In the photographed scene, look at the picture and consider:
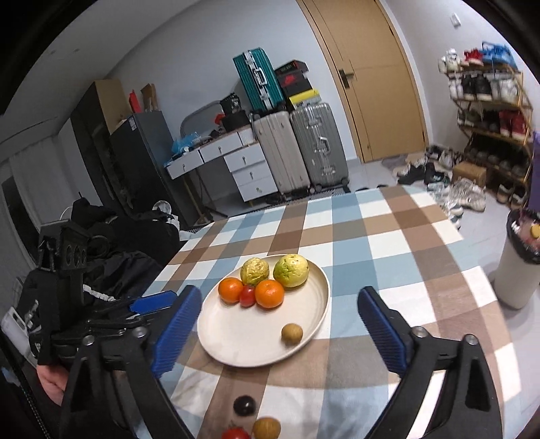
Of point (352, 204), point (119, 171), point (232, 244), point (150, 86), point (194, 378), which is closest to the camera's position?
point (194, 378)

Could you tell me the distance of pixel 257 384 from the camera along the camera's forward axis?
0.191 m

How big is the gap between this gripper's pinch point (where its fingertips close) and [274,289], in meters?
0.149

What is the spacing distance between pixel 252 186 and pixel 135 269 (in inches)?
54.66

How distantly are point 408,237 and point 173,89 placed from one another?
267.2 cm

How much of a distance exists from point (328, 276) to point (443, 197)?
3.429 ft

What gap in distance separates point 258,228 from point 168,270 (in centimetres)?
27.5

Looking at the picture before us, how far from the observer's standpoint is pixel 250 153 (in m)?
1.673

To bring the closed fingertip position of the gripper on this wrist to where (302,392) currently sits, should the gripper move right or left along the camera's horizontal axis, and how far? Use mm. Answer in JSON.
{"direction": "right", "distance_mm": 23}

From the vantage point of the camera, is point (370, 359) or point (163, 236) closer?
point (370, 359)

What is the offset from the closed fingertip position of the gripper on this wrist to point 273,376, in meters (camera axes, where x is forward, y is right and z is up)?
(0.067, -0.008, -0.124)

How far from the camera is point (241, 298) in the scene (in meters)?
0.295

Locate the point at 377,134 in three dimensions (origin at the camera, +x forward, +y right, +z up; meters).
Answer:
(1.852, 1.046, 1.063)

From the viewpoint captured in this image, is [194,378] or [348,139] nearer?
[194,378]

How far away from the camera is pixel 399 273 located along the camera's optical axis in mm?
255

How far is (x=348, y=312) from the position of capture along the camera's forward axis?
23.7 centimetres

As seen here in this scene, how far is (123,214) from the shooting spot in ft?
7.100

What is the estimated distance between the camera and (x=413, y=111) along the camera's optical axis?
161.2 centimetres

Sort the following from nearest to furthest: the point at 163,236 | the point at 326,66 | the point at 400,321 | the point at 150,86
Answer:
1. the point at 400,321
2. the point at 163,236
3. the point at 326,66
4. the point at 150,86

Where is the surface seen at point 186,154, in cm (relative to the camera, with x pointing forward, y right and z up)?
(170.7, -87.3, 75.2)

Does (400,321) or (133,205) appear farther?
(133,205)

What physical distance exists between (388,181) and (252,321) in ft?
5.462

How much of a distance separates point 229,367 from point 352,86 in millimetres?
2309

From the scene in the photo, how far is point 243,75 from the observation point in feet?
4.413

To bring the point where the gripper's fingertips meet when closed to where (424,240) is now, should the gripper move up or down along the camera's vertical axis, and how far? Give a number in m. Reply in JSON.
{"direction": "up", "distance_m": 0.027}

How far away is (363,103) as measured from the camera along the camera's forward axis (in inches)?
66.60

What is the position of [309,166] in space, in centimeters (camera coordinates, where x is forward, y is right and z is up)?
(167.7, 25.0, 57.3)
